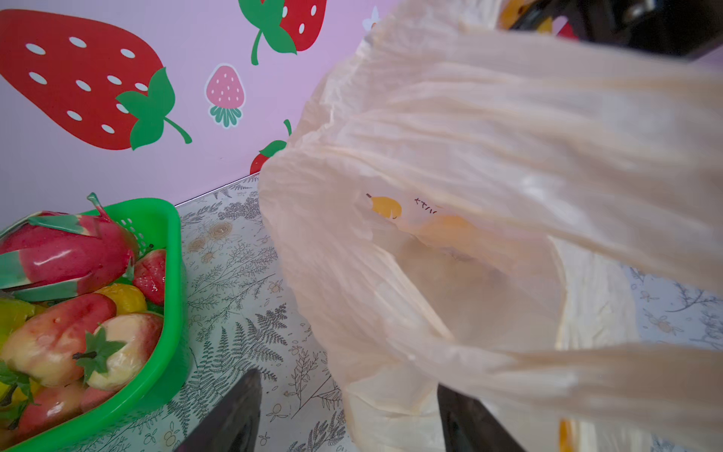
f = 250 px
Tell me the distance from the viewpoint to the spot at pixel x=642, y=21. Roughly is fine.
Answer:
11 centimeters
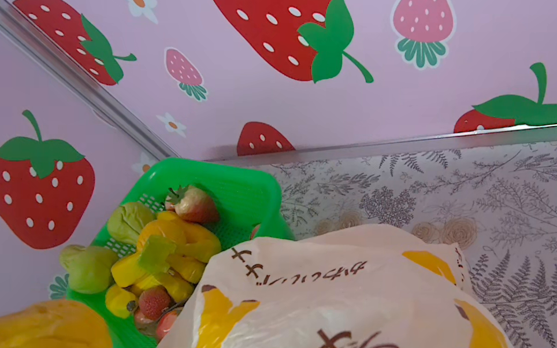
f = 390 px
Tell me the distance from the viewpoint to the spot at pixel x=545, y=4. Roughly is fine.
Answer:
34 centimeters
